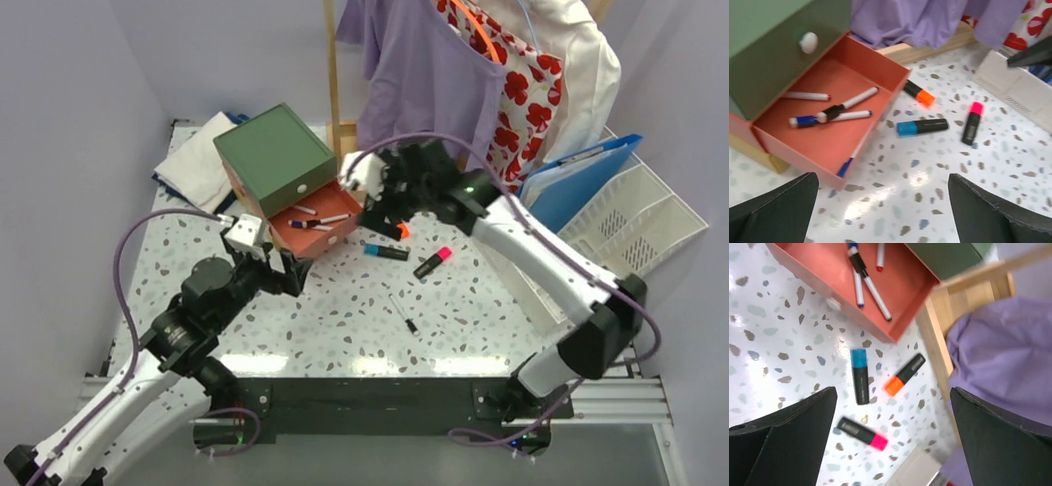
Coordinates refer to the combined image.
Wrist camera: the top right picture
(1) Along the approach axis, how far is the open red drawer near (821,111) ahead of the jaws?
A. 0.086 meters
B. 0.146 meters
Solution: B.
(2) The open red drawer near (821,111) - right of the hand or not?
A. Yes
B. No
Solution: B.
